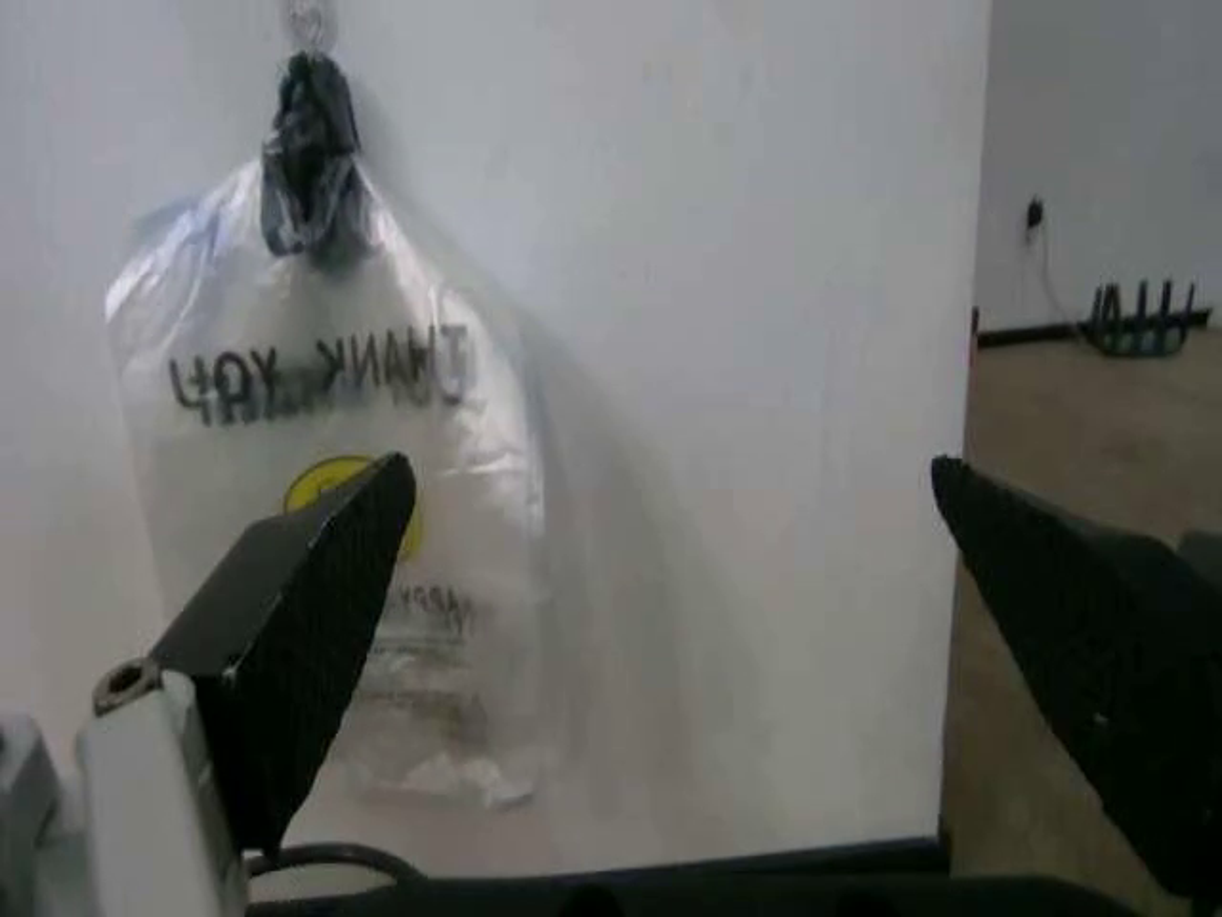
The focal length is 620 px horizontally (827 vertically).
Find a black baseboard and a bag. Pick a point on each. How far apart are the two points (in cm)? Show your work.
Black baseboard: pixel (1041, 333), depth ≈ 244.1 cm
Bag: pixel (291, 342), depth ≈ 46.7 cm
Difference in the image plane ≈ 199.4 cm
Depth difference = 244.1 − 46.7 = 197.4 cm
Total distance = √(difference in the image plane² + depth difference²) = √(199.4² + 197.4²) = 280.6 cm
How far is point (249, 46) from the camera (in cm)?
45.4
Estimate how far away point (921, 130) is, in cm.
47.3
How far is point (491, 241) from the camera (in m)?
0.49
